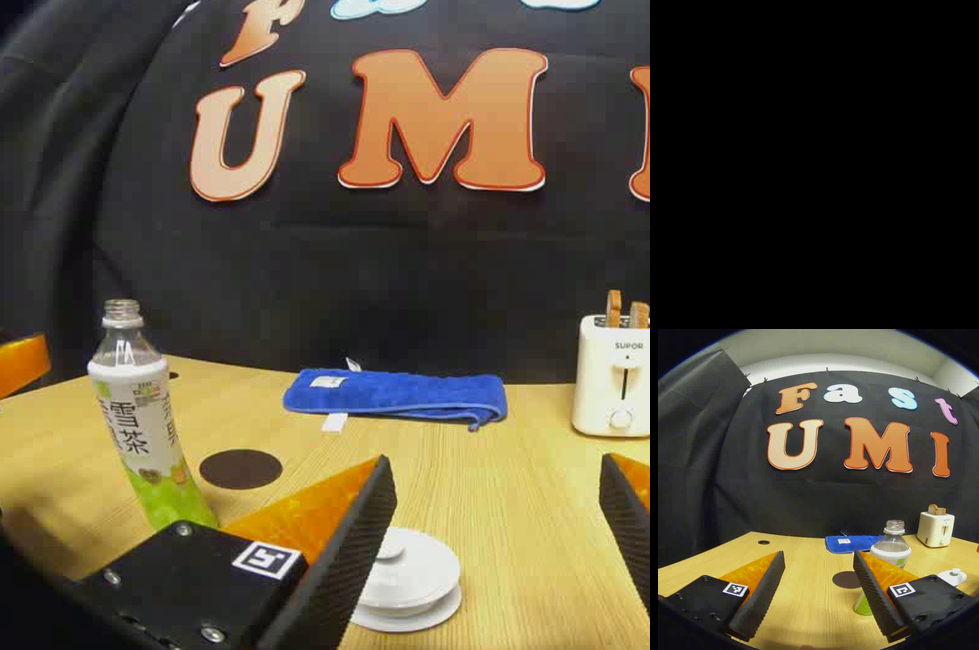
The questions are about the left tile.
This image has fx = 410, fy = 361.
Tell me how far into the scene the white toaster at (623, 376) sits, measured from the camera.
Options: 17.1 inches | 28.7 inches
17.1 inches
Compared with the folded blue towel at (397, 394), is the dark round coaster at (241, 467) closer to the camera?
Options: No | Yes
Yes
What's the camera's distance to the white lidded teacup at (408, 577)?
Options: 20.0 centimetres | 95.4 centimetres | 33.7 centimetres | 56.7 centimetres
20.0 centimetres
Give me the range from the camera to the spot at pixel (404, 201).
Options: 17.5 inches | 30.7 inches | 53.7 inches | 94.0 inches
30.7 inches
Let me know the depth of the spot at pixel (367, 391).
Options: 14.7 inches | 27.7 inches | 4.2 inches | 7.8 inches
27.7 inches
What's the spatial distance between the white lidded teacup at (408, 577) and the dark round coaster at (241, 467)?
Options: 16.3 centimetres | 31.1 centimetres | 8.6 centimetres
31.1 centimetres
